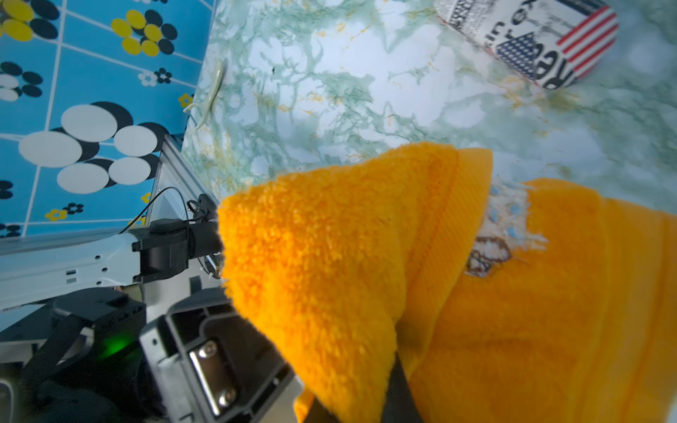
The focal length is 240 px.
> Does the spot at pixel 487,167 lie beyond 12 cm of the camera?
No
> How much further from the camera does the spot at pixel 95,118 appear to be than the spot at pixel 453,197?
39.7 cm
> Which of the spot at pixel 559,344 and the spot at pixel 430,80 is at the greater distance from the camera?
The spot at pixel 430,80
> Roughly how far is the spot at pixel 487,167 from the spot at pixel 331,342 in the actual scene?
7.6 cm
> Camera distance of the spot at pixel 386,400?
5.9 cm
